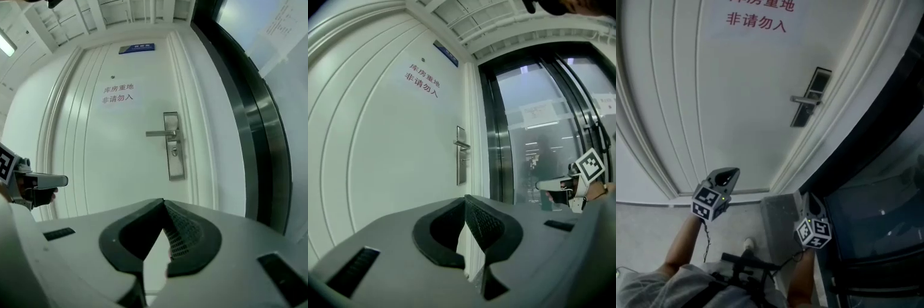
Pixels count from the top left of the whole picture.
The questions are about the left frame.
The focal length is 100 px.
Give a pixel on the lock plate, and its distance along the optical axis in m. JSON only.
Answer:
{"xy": [174, 166], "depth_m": 0.453}

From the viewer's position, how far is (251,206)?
0.334m

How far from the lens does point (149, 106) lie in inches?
20.16

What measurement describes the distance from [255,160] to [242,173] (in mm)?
92

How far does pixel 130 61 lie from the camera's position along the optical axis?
57.5cm

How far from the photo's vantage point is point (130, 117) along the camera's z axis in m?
0.508

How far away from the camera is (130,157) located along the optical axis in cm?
47.8

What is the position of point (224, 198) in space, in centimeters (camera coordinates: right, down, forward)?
(32.8, 21.8, 38.7)

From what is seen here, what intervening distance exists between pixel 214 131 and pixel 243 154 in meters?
0.204

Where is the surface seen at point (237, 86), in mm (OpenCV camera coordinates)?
(475, -393, 400)

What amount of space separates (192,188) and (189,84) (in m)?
0.544

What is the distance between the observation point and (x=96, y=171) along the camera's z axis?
47.7 centimetres

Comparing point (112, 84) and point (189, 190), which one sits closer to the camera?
point (189, 190)

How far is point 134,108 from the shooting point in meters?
0.515

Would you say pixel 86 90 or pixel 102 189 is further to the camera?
pixel 86 90

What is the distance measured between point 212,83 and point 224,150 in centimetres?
43.6

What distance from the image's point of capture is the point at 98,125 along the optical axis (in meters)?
0.512
